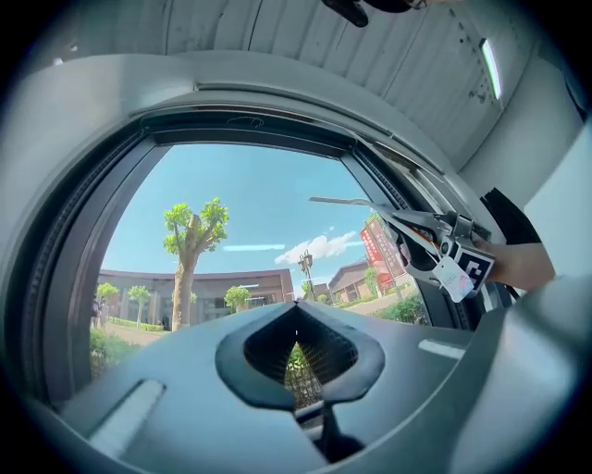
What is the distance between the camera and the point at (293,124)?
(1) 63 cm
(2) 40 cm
(2)
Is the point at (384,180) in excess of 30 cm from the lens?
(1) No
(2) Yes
(2)
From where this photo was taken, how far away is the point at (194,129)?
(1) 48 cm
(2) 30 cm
(2)
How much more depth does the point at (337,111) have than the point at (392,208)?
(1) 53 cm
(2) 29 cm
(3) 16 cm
(1)
